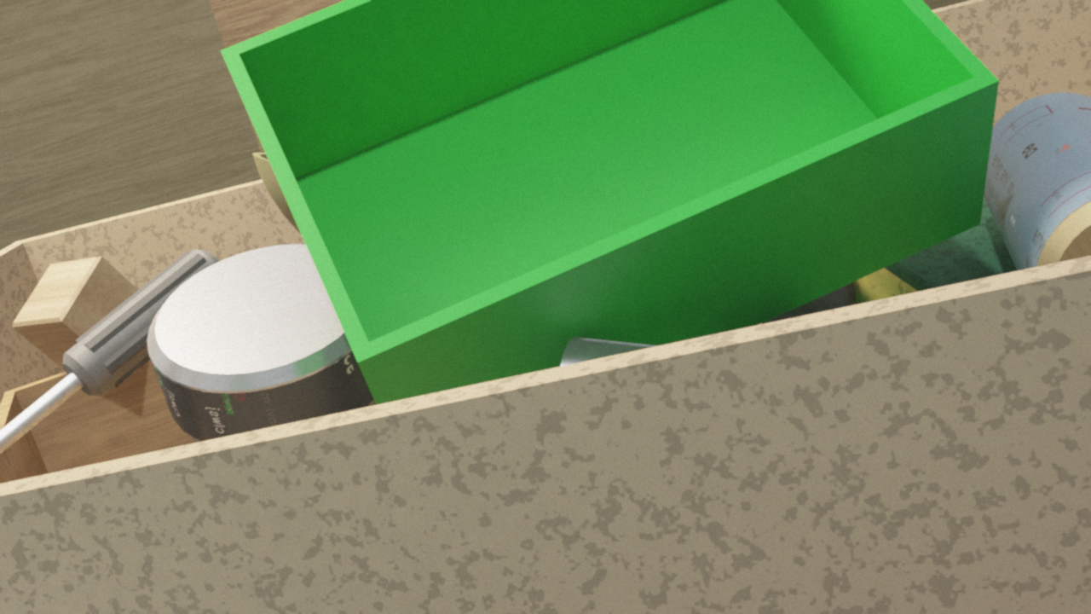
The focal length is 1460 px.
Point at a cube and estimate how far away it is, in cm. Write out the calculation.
Position in the image: (71, 304)
Edge pixels: (32, 343), (108, 262)
Span in the image = √((108 - 32)² + (343 - 262)²) = 111 px
Real span ≈ 5.1 cm
Depth = focal length · real span / span in the image = 1460 · 5.1 / 111 = 67.1 cm
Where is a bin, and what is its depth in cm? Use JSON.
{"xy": [597, 147], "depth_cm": 50.9}
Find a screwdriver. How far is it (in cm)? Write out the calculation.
Position in the image: (110, 345)
Edge pixels: (88, 330), (126, 378)
Span in the image = √((126 - 88)² + (378 - 330)²) = 61 px
Real span ≈ 2.5 cm
Depth = focal length · real span / span in the image = 1460 · 2.5 / 61 = 59.8 cm
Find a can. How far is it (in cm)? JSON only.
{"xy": [254, 347], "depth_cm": 50.0}
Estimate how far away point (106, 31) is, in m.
3.466
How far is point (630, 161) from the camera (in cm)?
50.3
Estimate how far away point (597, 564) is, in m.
0.357
